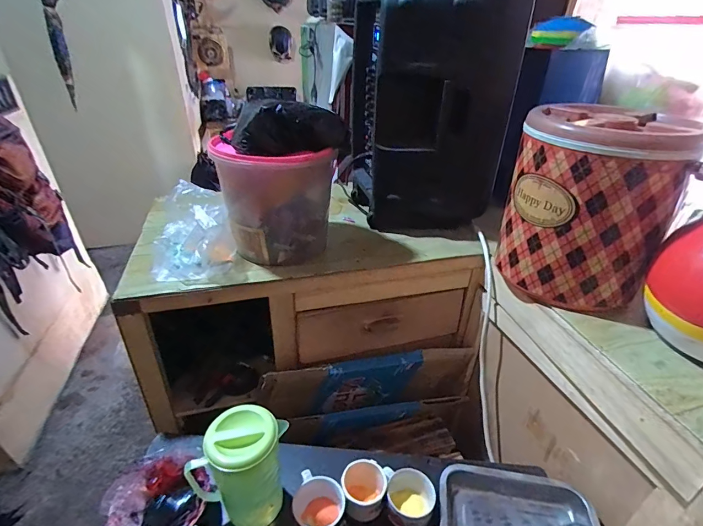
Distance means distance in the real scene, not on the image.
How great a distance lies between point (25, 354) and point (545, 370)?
210.0 centimetres

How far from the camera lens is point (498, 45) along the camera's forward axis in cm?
78.0

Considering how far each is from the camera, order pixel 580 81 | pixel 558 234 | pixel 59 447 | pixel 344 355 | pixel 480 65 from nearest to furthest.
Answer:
pixel 558 234, pixel 480 65, pixel 344 355, pixel 580 81, pixel 59 447

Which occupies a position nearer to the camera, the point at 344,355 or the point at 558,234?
the point at 558,234

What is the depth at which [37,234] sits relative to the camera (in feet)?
5.639

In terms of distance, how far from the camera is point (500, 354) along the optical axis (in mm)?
911

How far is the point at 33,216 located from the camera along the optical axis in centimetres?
167.9

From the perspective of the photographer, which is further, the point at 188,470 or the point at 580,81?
the point at 580,81

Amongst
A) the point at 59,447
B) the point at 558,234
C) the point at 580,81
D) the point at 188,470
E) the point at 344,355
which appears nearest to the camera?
the point at 188,470

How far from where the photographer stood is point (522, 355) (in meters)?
0.851

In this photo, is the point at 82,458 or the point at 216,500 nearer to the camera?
the point at 216,500

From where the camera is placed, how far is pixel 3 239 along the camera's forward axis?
1553mm

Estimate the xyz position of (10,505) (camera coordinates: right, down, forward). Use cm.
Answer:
(-140.0, 99.5, 159.4)

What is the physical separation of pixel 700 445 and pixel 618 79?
707 millimetres

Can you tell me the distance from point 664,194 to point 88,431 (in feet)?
7.198

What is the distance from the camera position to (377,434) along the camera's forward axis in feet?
3.132

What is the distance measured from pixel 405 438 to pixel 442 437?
0.094 meters

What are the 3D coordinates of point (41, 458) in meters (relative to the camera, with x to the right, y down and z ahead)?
(-1.333, 0.840, 1.671)

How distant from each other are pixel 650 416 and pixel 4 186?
2.214 meters

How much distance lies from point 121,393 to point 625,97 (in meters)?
2.199

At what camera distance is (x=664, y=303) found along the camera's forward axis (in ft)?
2.025

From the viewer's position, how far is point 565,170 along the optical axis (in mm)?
628

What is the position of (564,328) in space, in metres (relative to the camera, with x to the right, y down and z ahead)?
(0.380, 0.116, 0.693)
